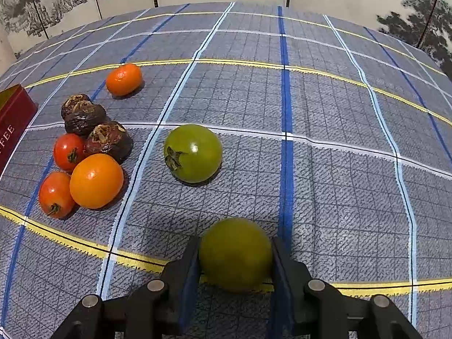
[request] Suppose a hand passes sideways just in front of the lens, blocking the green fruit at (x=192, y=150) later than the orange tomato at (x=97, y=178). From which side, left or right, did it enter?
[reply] left
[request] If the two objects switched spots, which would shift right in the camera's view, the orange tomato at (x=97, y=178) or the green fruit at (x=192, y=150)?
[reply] the orange tomato
